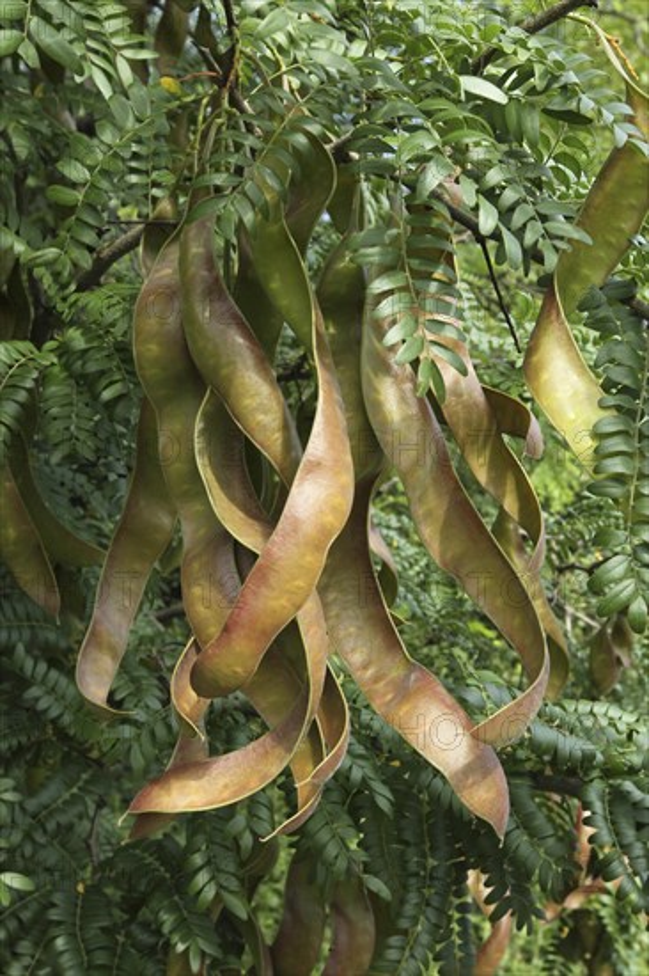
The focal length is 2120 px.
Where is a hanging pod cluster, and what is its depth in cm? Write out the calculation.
Position in the image: (307, 517)
Endpoints: (270, 149), (307, 815)
Apparent size = √((307 - 270)² + (815 - 149)²) = 667 px
Real size ≈ 29.4 cm
Depth = focal length × real size / apparent size = 2120 × 29.4 / 667 = 93.4 cm
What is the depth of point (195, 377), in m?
0.971
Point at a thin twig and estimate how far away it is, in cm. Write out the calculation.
Position in the image: (497, 290)
Endpoints: (477, 233), (520, 352)
Apparent size = √((520 - 477)² + (352 - 233)²) = 127 px
Real size ≈ 5.9 cm
Depth = focal length × real size / apparent size = 2120 × 5.9 / 127 = 98.5 cm
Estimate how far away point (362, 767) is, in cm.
122.6
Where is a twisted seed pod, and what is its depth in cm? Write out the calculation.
Position in the image: (210, 570)
Endpoints: (167, 245), (247, 794)
Apparent size = √((247 - 167)² + (794 - 245)²) = 555 px
Real size ≈ 24.5 cm
Depth = focal length × real size / apparent size = 2120 × 24.5 / 555 = 93.6 cm
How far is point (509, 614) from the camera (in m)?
0.933
